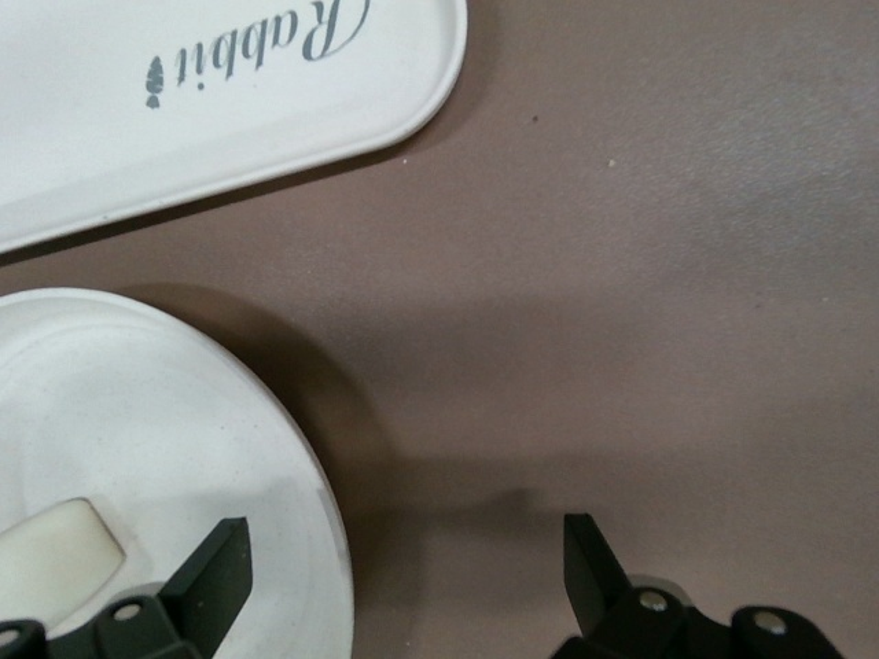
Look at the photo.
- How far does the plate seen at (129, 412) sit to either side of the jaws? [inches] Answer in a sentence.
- The lateral move that lines the hand up with the plate seen at (129, 412) is 4 inches to the left.
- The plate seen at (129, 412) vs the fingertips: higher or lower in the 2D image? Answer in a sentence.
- The plate seen at (129, 412) is higher in the 2D image.
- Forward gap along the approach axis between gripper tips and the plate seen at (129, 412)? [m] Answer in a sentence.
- Measured along the approach axis, the fingertips are short of the plate seen at (129, 412) by 0.04 meters.
